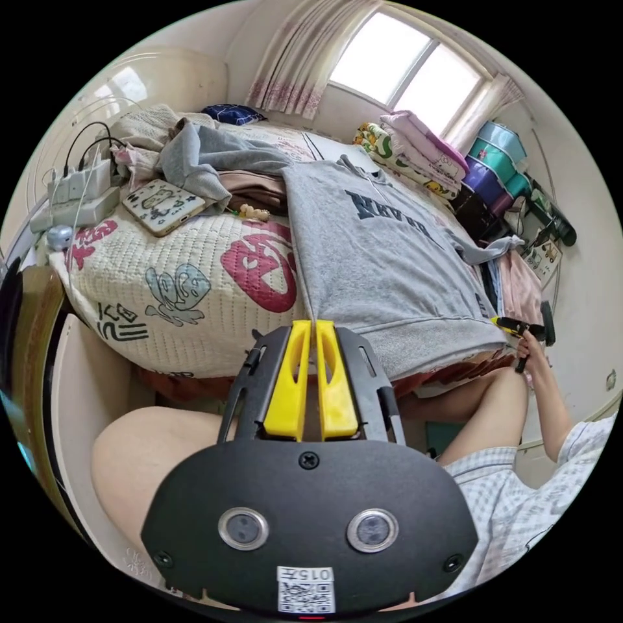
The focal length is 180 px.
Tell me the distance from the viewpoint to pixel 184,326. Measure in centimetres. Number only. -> 24.5
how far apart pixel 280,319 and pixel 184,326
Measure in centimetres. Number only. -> 15.6
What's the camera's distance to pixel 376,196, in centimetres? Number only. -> 56.2
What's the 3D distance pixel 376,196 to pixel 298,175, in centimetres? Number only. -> 33.3
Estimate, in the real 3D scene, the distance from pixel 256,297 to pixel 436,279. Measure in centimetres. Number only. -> 45.7
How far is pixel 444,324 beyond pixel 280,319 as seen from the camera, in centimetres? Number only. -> 7.0
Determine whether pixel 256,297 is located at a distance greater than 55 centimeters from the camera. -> no
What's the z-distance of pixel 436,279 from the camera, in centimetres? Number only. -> 42.4
